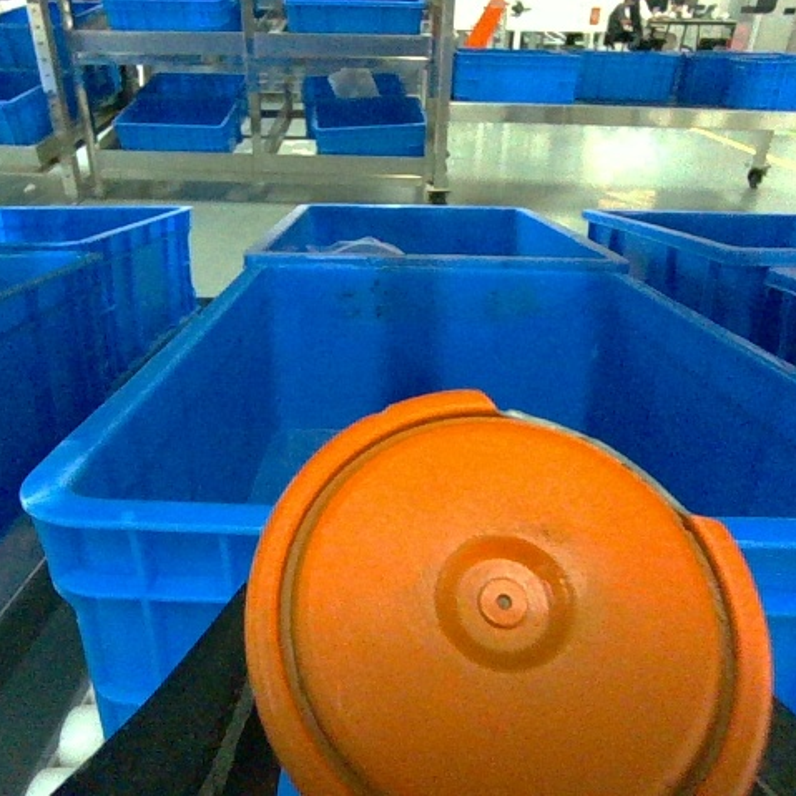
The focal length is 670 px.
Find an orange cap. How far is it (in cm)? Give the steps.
Position in the image: (489, 612)
Endpoints: (248, 594), (755, 594)
Apparent size = 755 − 248 = 507 px
Physical size ≈ 4.9 cm
Depth = focal length × physical size ÷ apparent size = 670 × 4.9 ÷ 507 = 6.5 cm
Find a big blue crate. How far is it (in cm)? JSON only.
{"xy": [710, 260], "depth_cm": 64.9}
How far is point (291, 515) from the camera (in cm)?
6.6
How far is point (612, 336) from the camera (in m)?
0.563
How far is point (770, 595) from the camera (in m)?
0.201
